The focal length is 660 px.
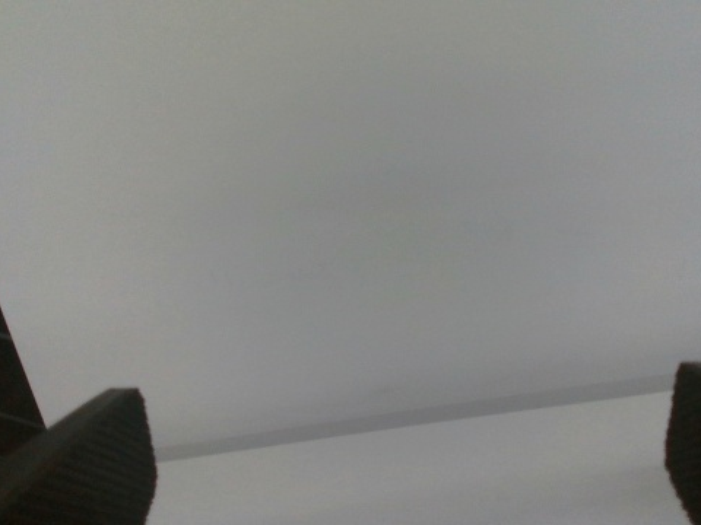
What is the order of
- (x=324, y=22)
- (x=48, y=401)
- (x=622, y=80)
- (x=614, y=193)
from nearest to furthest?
1. (x=324, y=22)
2. (x=622, y=80)
3. (x=614, y=193)
4. (x=48, y=401)

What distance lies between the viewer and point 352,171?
596 mm

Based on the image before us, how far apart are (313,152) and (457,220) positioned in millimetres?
152

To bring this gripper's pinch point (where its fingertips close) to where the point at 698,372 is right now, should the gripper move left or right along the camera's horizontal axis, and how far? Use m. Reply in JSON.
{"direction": "right", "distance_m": 0.046}

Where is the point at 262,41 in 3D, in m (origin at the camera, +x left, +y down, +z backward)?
(0.071, -0.180, -0.545)

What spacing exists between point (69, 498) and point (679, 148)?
2.096ft

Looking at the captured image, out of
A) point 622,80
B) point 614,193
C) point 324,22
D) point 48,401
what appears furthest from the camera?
point 48,401

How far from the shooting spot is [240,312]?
647 millimetres

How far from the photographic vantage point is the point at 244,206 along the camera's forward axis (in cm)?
60.3

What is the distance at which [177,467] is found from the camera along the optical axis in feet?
2.102

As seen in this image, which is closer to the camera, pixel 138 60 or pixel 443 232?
pixel 138 60

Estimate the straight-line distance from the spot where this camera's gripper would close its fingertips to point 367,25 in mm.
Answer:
482

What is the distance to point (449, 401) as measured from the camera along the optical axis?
2.329 feet

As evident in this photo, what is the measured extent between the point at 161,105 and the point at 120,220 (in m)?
0.111

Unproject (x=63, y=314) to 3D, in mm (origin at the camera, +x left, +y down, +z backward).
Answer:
(266, 48, -633)

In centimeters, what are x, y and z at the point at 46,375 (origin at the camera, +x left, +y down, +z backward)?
(29.3, 10.9, -65.8)

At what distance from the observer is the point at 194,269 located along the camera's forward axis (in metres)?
0.624

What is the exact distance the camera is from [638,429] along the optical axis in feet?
1.999

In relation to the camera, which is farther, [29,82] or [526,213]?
[526,213]

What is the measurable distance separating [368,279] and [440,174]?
0.406ft

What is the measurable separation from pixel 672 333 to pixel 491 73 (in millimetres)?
354

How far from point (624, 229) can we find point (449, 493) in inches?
12.10

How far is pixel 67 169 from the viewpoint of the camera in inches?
22.77

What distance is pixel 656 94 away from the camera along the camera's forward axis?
587 mm

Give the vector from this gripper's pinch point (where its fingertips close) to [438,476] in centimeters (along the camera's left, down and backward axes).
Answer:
(-6.8, 16.2, -46.9)

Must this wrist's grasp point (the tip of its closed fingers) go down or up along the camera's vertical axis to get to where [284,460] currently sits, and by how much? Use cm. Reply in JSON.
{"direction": "down", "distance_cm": 15.8}

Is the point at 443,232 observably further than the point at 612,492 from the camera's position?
Yes
